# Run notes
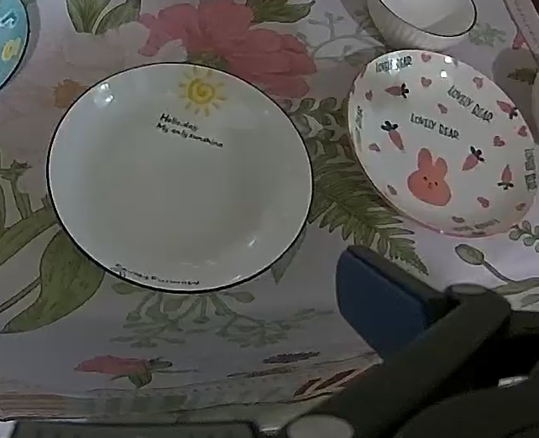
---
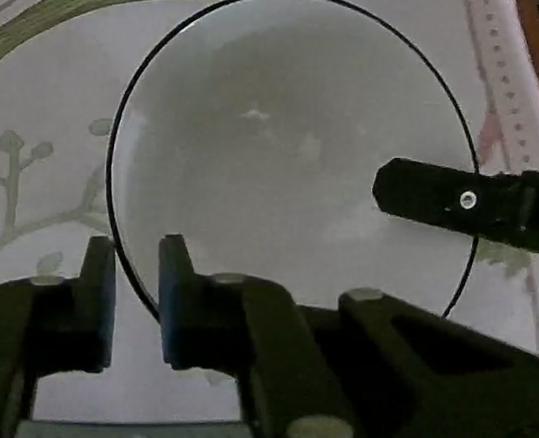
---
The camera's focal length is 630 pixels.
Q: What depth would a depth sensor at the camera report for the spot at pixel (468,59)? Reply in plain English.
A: That's 14 inches.
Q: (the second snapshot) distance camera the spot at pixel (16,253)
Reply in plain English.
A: Somewhere near 9 inches.
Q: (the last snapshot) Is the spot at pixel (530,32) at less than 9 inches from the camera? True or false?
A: false
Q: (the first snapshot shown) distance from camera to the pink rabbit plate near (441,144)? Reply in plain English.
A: The depth is 24 inches.
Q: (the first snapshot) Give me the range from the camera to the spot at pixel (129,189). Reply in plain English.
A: Depth: 19 inches.
